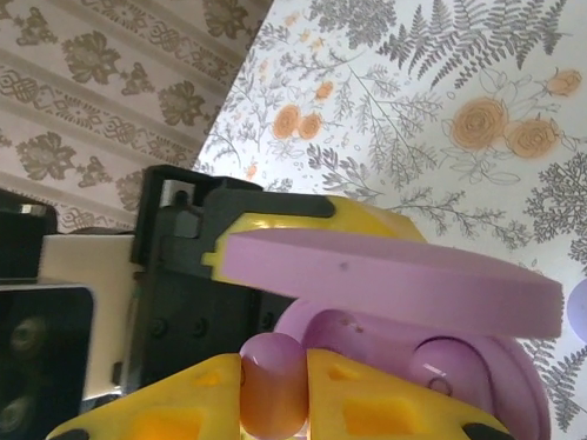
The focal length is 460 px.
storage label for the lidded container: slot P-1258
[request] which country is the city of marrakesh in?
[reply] morocco
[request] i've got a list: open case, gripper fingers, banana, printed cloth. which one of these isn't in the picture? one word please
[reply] banana
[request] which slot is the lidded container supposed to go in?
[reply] slot P-1258
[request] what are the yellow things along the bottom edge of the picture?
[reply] the gripper's fingers
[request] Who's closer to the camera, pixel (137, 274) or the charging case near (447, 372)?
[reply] The charging case near (447, 372)
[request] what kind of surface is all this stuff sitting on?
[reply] a cloth with a botanical print
